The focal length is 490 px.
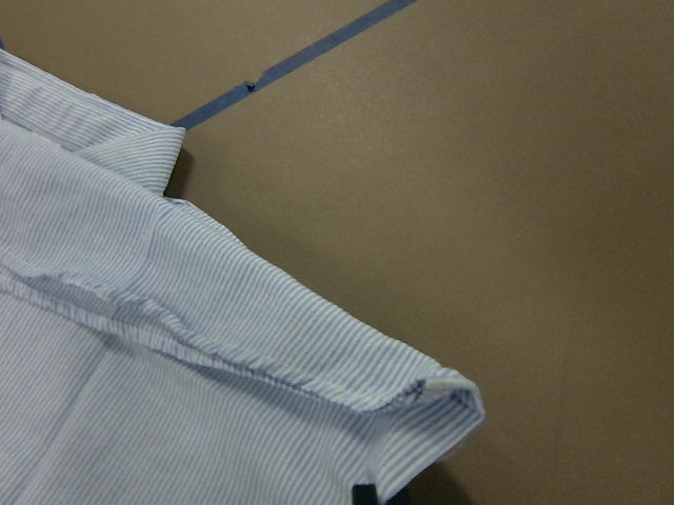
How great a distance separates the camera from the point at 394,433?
16.5cm

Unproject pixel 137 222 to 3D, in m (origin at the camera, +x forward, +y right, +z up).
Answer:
(0.220, -0.091, 0.013)

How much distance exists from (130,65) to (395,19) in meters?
0.162

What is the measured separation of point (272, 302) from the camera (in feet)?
0.622

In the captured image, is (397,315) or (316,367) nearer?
(316,367)

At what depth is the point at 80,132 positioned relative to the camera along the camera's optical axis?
0.268 metres

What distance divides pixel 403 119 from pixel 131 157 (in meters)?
0.144

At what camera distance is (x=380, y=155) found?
25.1 cm

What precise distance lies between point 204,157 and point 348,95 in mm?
85

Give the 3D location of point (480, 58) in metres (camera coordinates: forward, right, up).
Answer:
(0.263, 0.077, 0.104)

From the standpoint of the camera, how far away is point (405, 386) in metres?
0.168

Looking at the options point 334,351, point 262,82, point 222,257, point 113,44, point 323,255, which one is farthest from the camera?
point 113,44

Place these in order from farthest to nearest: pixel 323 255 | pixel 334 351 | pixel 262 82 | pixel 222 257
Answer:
pixel 262 82
pixel 323 255
pixel 222 257
pixel 334 351

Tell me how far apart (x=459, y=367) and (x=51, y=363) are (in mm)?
181

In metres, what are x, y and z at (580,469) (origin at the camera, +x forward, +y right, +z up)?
(0.192, 0.096, -0.087)

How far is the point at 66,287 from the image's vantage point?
21.8 centimetres

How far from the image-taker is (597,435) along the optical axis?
0.195 meters

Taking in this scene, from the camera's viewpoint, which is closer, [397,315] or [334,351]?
[334,351]

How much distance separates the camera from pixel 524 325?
0.213m

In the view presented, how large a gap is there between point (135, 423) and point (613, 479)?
0.193m

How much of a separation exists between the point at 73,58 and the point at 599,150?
312 mm

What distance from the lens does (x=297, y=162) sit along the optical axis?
0.256 metres
